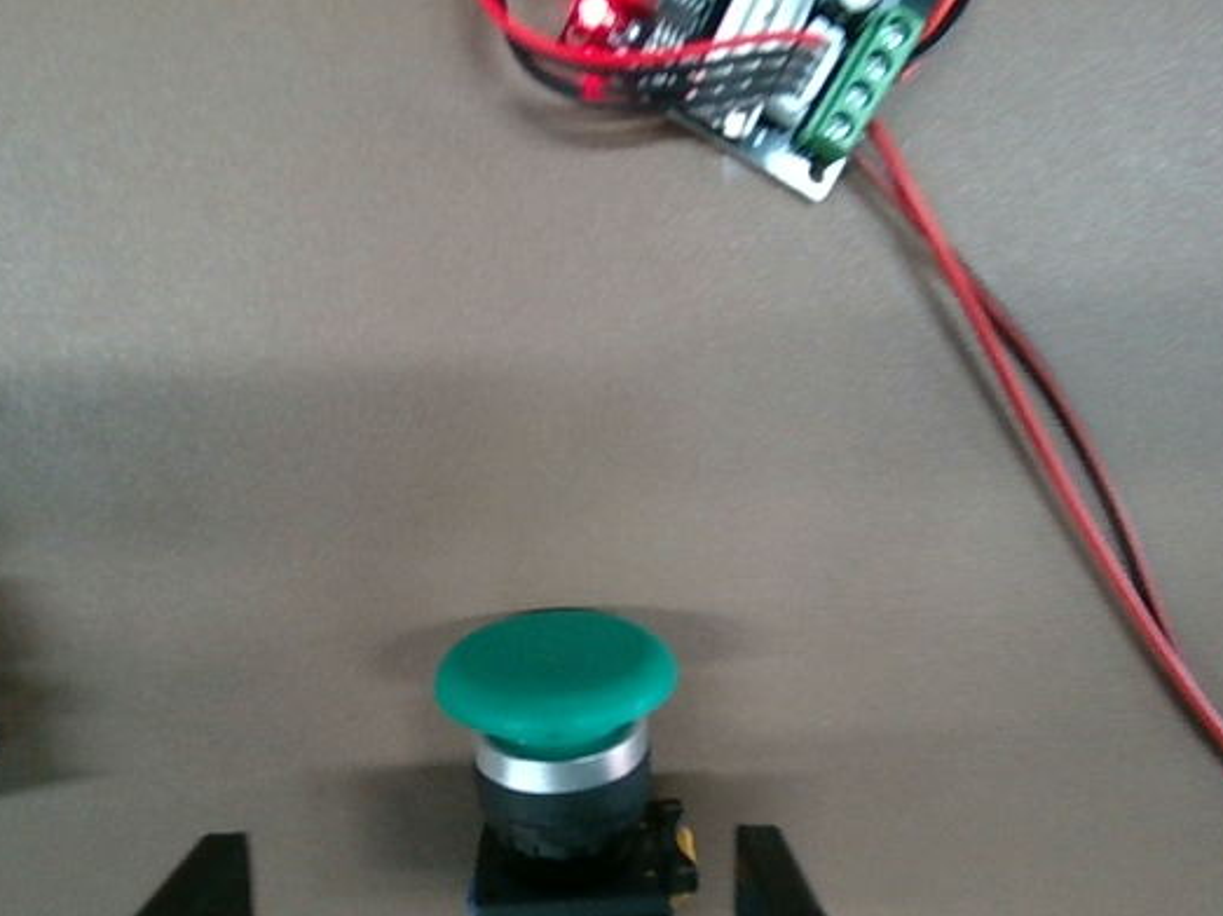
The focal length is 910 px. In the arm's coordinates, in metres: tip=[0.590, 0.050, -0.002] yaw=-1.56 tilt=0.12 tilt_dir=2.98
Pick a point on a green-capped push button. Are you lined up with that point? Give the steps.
Green-capped push button: at (554, 680)
Spot straight below the gripper: (496, 857)
Error right in the image ≈ 0.011 m
Error up in the image ≈ 0.041 m
Image right, in the arm's axes = (cos(yaw), sin(yaw)) = (cos(-1.56), sin(-1.56)) = (0.011, -1.000)
Image up, in the arm's axes = (-sin(yaw), cos(yaw)) = (1.000, 0.011)
Move = error right × image right + error up × image up = 0.011 × (0.011, -1.000) + 0.041 × (1.000, 0.011) = (0.041, -0.011) m
Target = tip + move = (0.590, 0.050) + (0.041, -0.011) = (0.631, 0.039) m
Distance to move = √(0.041² + (-0.011)²) = 0.042 m
Lined up (within 0.02 m)? 0.042 ≥ 0.02, so no
